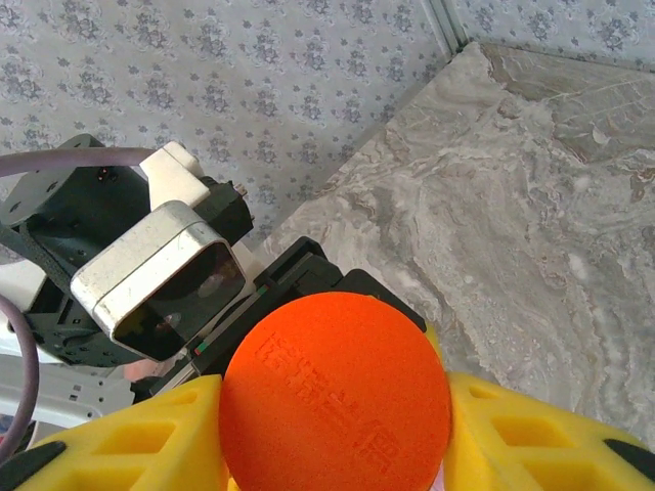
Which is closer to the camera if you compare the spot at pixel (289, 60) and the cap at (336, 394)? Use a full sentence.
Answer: Between the spot at pixel (289, 60) and the cap at (336, 394), the one more in the foreground is the cap at (336, 394).
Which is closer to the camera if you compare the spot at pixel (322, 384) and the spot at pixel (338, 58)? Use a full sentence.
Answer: Between the spot at pixel (322, 384) and the spot at pixel (338, 58), the one more in the foreground is the spot at pixel (322, 384).
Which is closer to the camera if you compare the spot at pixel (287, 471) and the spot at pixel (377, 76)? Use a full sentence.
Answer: Between the spot at pixel (287, 471) and the spot at pixel (377, 76), the one more in the foreground is the spot at pixel (287, 471).
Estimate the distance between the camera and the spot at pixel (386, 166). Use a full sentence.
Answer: From the lens, the spot at pixel (386, 166) is about 0.678m away.
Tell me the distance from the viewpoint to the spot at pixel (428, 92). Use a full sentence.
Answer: From the lens, the spot at pixel (428, 92) is about 0.723m away.
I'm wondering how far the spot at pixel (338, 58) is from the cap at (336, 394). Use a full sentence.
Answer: The distance of the cap at (336, 394) from the spot at pixel (338, 58) is about 0.728m.
